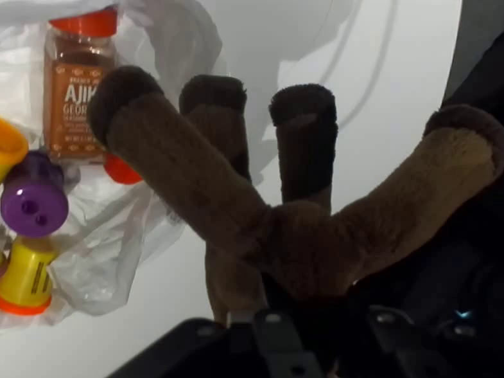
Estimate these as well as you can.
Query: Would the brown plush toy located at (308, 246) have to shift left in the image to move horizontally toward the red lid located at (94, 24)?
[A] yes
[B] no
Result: A
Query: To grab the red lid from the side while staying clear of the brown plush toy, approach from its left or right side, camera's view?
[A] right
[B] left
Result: B
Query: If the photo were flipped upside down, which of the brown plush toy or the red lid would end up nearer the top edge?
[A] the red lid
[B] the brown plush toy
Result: B
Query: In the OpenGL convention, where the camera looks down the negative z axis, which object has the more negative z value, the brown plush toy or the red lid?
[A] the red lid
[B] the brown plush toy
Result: A
